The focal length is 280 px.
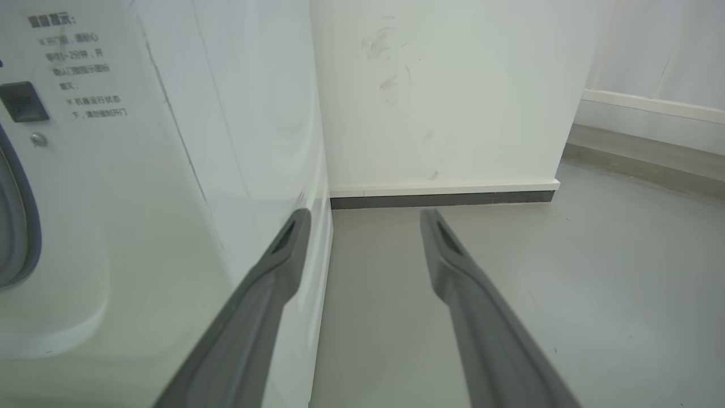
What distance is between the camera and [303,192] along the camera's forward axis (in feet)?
1.434

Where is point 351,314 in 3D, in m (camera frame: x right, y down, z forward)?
(-0.020, 0.236, 0.587)

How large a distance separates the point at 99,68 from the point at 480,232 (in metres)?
0.810

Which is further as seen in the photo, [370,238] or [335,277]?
[370,238]

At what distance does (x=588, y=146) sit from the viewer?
1.101 metres

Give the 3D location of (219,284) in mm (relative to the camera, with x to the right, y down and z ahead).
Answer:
(-102, 61, 202)

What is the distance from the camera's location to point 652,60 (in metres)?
0.993

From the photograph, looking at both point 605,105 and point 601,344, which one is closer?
point 601,344

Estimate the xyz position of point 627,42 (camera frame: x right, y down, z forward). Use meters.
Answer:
(1.019, -0.606, 1.017)

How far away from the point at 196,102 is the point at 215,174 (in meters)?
0.043

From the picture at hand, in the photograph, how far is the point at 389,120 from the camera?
74.3cm

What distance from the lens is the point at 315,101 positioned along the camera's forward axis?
0.594 metres

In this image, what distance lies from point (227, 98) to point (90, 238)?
14.2 centimetres

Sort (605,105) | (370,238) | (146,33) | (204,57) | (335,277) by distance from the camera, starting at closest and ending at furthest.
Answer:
1. (146,33)
2. (204,57)
3. (335,277)
4. (370,238)
5. (605,105)

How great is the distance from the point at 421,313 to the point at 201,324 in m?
0.451

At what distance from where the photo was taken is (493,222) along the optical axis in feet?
2.657

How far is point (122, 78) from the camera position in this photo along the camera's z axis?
0.124 metres

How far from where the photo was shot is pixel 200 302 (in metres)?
0.214

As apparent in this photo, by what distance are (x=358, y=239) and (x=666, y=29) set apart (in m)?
1.326

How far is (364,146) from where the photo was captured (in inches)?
30.88

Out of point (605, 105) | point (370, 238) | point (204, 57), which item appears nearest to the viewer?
point (204, 57)

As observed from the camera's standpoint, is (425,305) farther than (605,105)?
No

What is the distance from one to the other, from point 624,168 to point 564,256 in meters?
0.648
